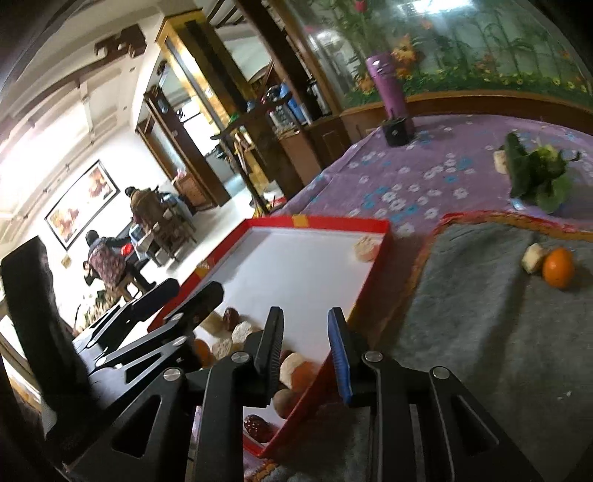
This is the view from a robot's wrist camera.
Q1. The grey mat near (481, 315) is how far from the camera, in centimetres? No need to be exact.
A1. 14 centimetres

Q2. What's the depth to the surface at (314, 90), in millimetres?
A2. 1326 millimetres

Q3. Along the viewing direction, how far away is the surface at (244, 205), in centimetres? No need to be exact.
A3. 315 centimetres

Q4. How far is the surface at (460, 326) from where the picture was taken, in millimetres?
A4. 143 millimetres

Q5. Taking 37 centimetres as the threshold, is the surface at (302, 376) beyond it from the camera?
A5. no

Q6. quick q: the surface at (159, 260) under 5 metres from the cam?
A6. yes

